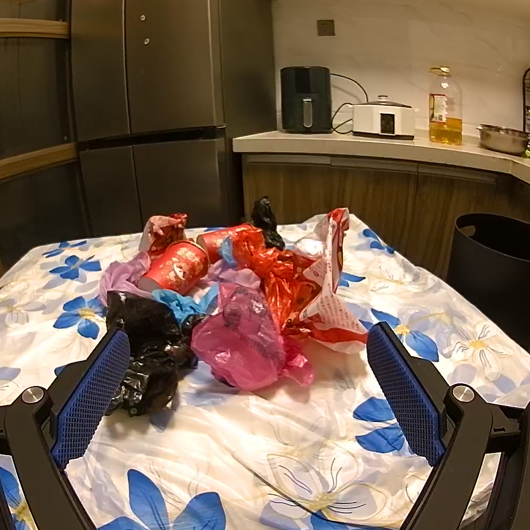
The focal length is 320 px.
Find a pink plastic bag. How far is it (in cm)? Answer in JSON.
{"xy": [247, 345], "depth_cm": 25.5}
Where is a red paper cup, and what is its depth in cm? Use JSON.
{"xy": [177, 269], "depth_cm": 38.6}
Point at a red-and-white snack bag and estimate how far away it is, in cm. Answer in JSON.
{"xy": [329, 298], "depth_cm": 24.8}
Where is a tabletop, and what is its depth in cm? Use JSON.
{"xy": [232, 440], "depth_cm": 21.7}
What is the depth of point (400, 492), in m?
0.171
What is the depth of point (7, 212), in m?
1.006
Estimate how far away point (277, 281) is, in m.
0.365
